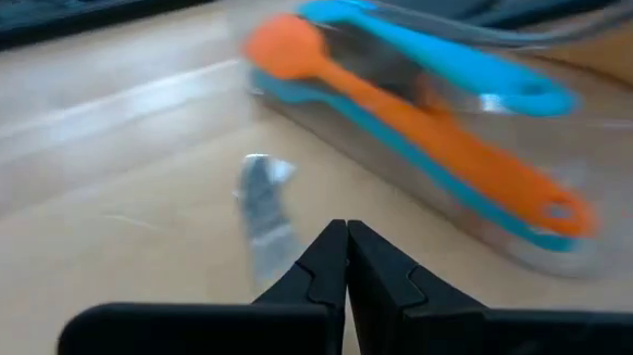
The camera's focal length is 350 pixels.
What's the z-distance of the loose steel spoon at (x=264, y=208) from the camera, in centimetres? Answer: 16.8 centimetres
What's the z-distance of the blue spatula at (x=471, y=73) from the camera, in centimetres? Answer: 12.3 centimetres
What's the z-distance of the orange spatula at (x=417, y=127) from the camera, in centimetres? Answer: 15.8 centimetres
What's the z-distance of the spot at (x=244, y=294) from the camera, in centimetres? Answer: 13.6 centimetres
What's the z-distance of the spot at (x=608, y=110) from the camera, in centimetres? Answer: 20.9 centimetres
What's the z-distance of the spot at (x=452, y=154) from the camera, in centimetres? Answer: 14.6 centimetres
